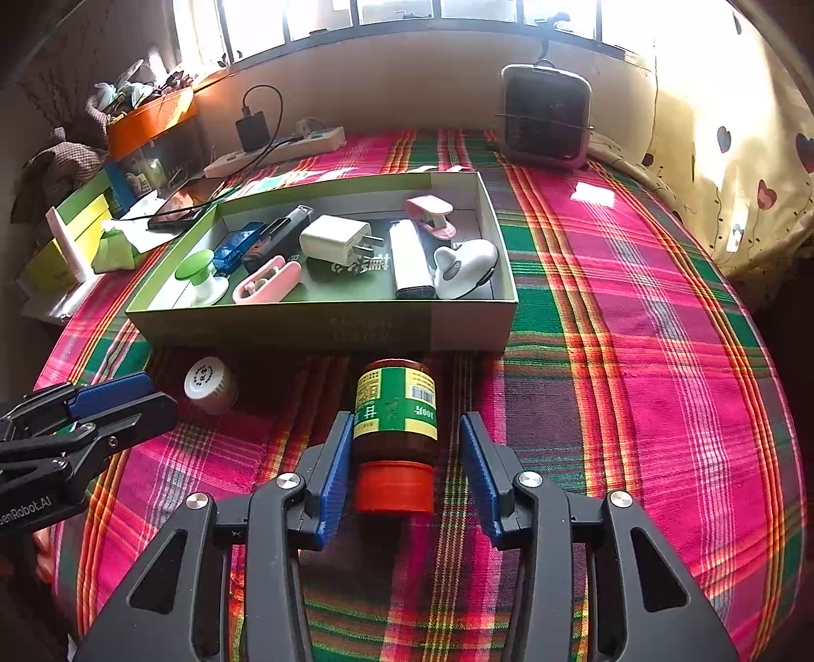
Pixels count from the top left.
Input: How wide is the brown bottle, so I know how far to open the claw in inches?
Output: Roughly 1.1 inches
